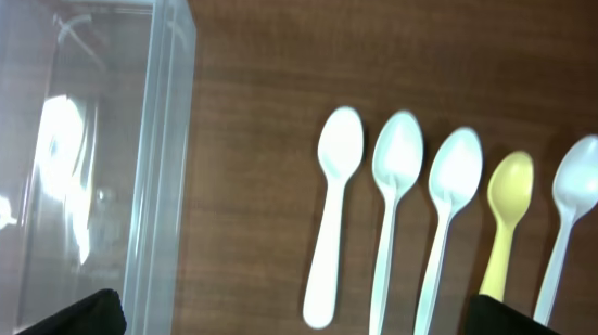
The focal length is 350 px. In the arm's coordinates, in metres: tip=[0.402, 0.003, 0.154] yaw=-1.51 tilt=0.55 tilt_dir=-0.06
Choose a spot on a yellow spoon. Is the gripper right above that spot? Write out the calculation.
Yellow spoon: pixel (509, 191)
Spot straight below the gripper: (277, 254)
Gap right in the image ≈ 0.172 m
Gap up in the image ≈ 0.048 m
Image right, in the arm's axes = (cos(yaw), sin(yaw)) = (cos(-1.51), sin(-1.51)) = (0.061, -0.998)
Image up, in the arm's axes = (-sin(yaw), cos(yaw)) = (0.998, 0.061)
Move = gap right * image right + gap up * image up = 0.172 * (0.061, -0.998) + 0.048 * (0.998, 0.061) = (0.058, -0.169) m
New position = tip + move = (0.402, 0.003) + (0.058, -0.169) = (0.460, -0.166) m
Distance to move = sqrt(0.058^2 + (-0.169)^2) = 0.179 m
Lined up (within 0.02 m)? 0.179 >= 0.02, so no
